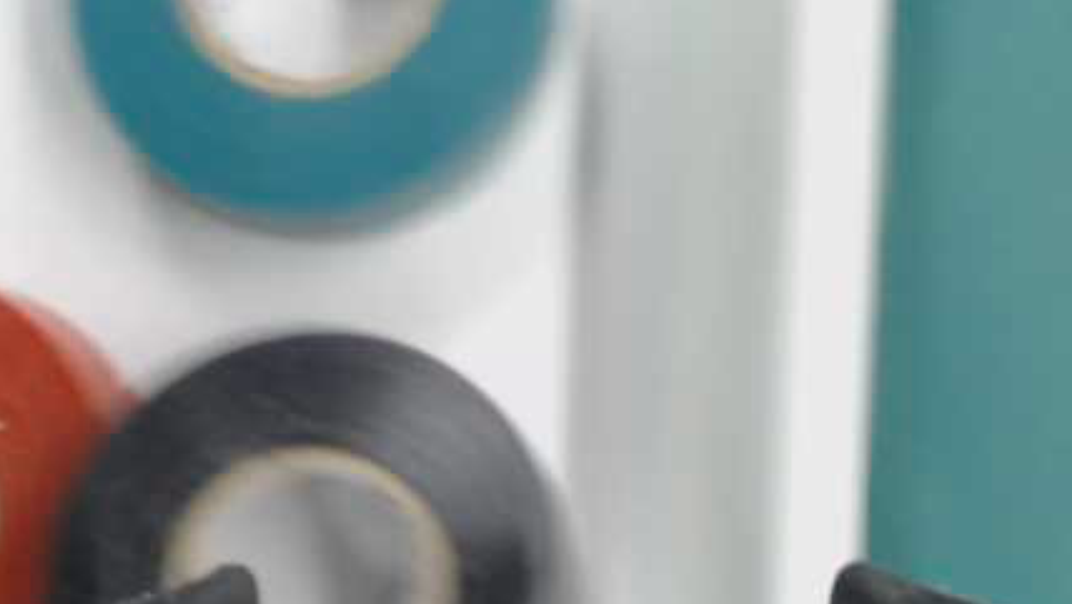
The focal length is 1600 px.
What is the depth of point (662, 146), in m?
0.237
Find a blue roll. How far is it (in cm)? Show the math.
Position in the image: (256, 146)
Edges: (98, 87), (527, 87)
Apparent size = 527 - 98 = 429 px
Actual size ≈ 6.1 cm
Distance from the camera = focal length × actual size / apparent size = 1600 × 6.1 / 429 = 22.8 cm
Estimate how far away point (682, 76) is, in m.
0.236
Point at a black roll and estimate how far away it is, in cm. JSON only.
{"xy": [374, 402], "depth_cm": 21.4}
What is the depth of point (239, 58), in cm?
22.5
